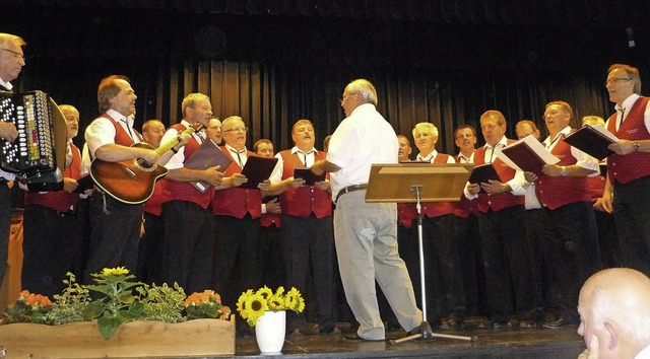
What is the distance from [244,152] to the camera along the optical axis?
17.5 feet

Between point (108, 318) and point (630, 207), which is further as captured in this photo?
point (630, 207)

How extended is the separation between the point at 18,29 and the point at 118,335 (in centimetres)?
510

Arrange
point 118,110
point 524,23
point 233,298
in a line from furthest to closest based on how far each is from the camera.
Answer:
point 524,23 > point 233,298 > point 118,110

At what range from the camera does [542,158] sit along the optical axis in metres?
4.51

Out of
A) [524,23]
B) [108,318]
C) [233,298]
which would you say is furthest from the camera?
[524,23]

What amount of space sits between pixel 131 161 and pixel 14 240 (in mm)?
1842

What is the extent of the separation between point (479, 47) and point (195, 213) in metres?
5.16

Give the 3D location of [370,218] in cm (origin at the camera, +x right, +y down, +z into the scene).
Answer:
(28, 24, 374)

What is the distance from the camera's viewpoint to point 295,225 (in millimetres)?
4938

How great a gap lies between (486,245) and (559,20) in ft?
11.8

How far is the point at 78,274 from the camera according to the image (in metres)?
5.25

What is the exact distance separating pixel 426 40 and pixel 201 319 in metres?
5.83

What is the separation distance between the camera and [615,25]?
7.50 meters

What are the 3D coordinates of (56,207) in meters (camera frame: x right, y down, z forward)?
(-2.02, 0.21, 4.56)

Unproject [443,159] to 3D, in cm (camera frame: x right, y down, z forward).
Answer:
(107, -18, 550)

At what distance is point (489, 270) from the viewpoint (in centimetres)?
520

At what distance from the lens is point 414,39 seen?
8.00 meters

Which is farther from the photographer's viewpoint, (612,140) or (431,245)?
(431,245)

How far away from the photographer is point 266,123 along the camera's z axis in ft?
25.9

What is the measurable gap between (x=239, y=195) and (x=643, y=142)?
2996 mm

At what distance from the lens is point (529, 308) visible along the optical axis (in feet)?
16.5

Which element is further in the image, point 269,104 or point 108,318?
point 269,104
